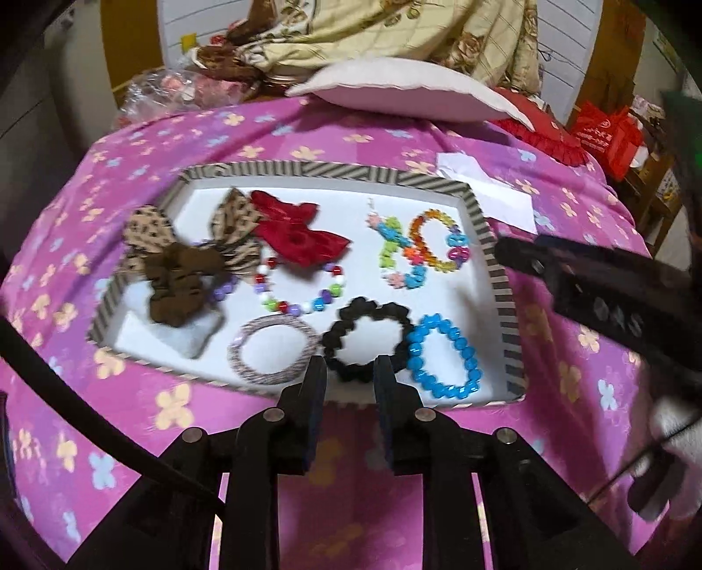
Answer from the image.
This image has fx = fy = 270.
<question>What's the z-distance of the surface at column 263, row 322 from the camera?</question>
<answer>7.5 inches</answer>
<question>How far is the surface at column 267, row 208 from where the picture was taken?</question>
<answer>8.9 inches</answer>
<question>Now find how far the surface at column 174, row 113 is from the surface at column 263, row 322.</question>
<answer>27.4 inches</answer>
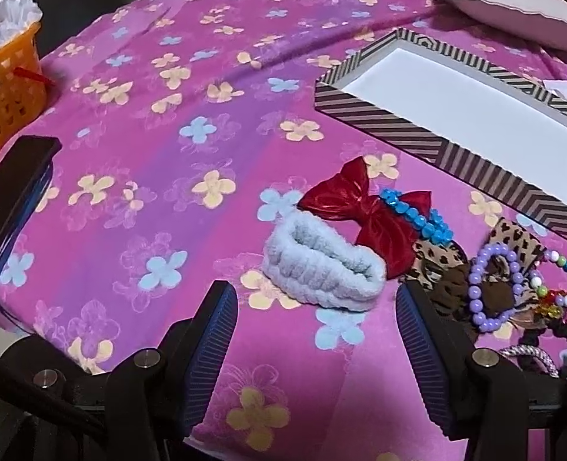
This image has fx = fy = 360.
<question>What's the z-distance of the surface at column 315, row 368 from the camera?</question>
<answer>8.8 inches</answer>
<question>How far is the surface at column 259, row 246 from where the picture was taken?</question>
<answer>11.1 inches</answer>
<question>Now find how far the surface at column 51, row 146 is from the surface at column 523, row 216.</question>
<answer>19.8 inches</answer>
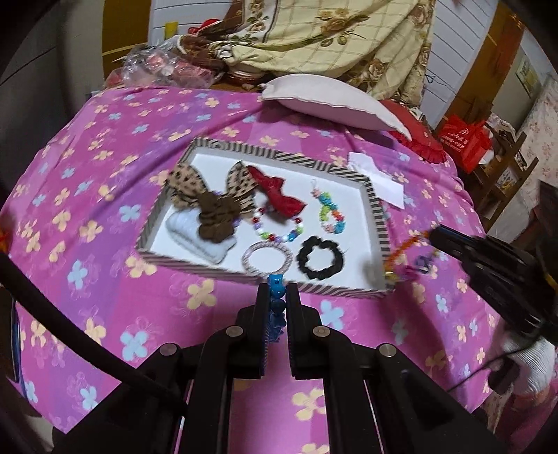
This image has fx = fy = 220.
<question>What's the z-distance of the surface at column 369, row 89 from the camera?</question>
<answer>30.7 inches</answer>
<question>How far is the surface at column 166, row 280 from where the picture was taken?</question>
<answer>9.1 inches</answer>
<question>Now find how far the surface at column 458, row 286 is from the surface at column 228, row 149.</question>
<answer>21.4 inches</answer>
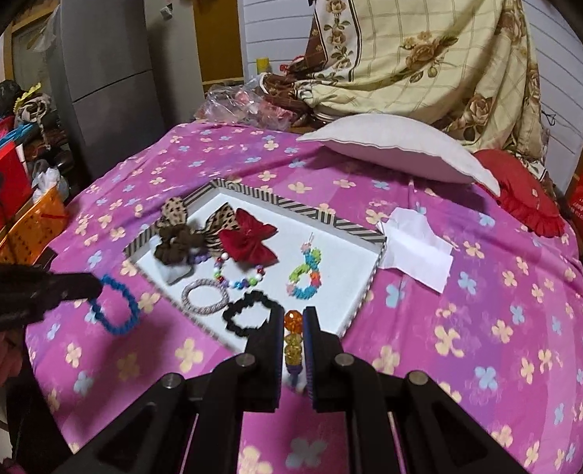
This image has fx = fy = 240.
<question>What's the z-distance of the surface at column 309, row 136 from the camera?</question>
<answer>18.0 inches</answer>
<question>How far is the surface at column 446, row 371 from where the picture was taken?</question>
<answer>8.0 inches</answer>
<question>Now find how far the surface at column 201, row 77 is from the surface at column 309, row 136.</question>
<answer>49.6 inches</answer>
